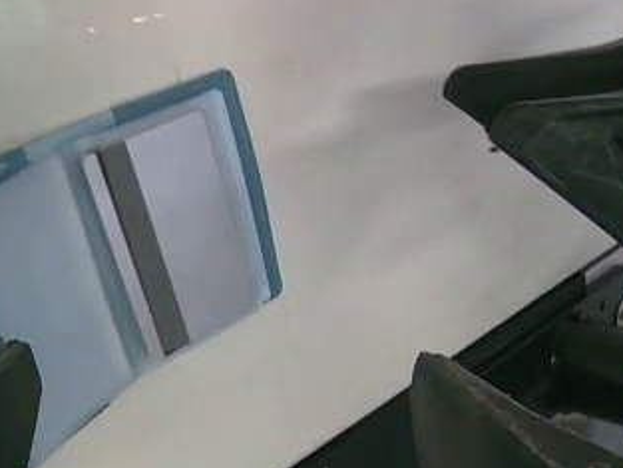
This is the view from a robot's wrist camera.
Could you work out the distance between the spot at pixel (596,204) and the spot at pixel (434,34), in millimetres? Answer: 191 millimetres
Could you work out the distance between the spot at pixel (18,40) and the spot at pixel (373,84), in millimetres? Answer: 177 millimetres
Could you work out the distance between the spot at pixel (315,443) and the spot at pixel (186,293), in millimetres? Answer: 124 millimetres
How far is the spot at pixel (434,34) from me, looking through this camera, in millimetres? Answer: 409 millimetres
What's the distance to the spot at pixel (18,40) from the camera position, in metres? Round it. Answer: 0.26 metres
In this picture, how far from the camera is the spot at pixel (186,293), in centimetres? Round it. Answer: 31 centimetres
